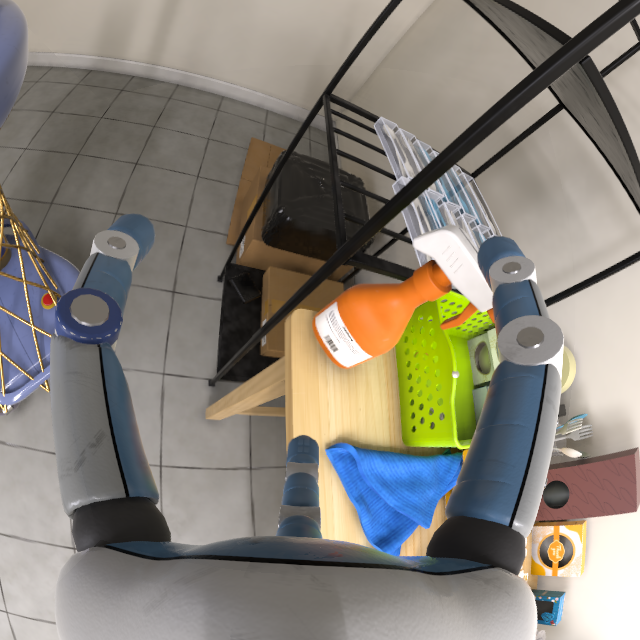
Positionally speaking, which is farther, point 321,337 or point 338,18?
point 338,18

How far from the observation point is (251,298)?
1.071m

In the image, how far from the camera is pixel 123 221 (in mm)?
98

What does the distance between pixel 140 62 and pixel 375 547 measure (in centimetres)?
231.0

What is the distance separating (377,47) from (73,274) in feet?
6.077

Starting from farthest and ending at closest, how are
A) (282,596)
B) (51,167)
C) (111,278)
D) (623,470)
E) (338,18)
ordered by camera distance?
(338,18) → (51,167) → (623,470) → (111,278) → (282,596)

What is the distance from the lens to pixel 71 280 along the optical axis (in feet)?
2.231

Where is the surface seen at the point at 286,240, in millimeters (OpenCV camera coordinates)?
(-109, -258, 1027)

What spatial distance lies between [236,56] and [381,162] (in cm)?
108.8

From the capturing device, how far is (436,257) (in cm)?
25.3

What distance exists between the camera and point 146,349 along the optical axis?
965mm

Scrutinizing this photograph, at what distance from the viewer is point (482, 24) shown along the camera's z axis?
0.787m

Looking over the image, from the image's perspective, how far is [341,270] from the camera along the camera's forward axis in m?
1.259

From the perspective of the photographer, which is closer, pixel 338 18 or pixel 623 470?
pixel 623 470

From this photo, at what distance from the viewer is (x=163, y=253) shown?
1109 millimetres

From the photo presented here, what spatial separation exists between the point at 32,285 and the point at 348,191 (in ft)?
3.442

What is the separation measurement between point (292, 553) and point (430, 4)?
6.812 ft

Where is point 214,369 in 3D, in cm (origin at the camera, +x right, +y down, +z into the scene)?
(-36.0, 16.9, 106.0)

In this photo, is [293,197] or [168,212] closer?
[293,197]

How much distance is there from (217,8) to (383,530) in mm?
2111

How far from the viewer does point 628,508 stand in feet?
0.936

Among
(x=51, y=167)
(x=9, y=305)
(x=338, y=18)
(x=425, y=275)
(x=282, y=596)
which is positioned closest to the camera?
(x=282, y=596)

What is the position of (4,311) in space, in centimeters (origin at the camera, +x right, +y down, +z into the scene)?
(-73.2, -2.0, 49.9)
